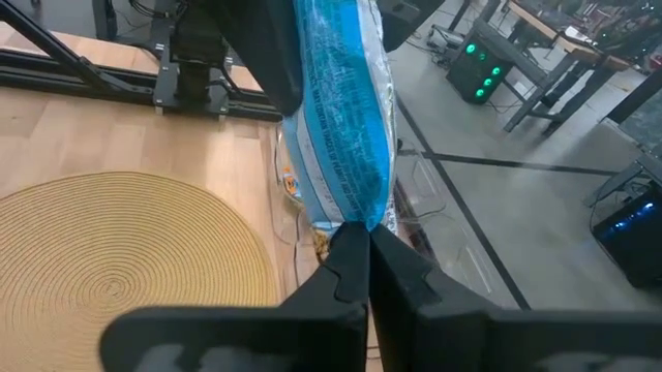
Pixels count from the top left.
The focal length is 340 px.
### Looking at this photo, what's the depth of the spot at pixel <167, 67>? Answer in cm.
About 62.4 centimeters

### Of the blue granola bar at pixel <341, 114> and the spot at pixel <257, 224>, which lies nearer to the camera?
The blue granola bar at pixel <341, 114>

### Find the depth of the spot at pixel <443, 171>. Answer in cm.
About 243.2 centimeters

